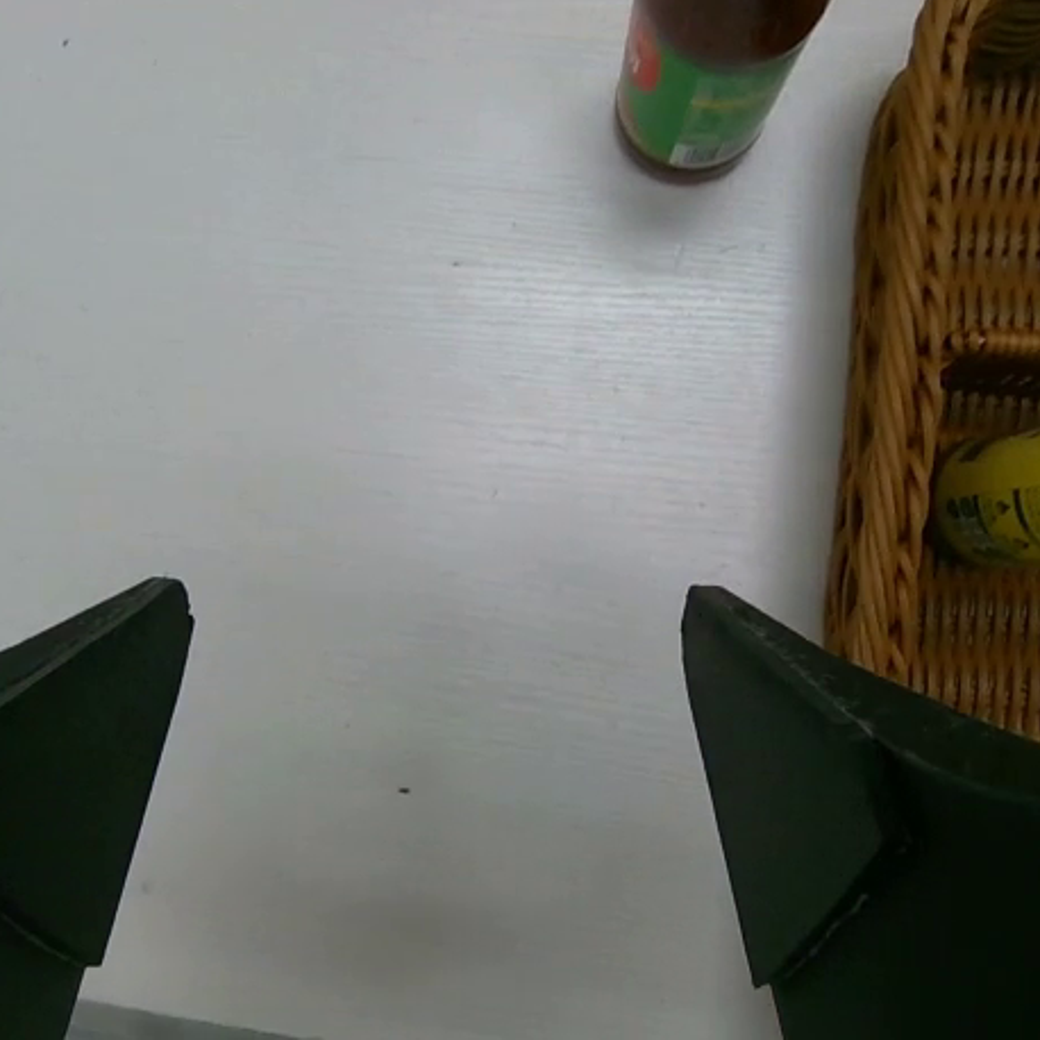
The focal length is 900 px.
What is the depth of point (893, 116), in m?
0.300
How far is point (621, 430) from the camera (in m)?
0.324
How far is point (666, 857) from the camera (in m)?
0.318
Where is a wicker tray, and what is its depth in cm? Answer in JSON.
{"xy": [1032, 223], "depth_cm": 30.7}
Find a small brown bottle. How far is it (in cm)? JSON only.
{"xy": [723, 19], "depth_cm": 22.4}
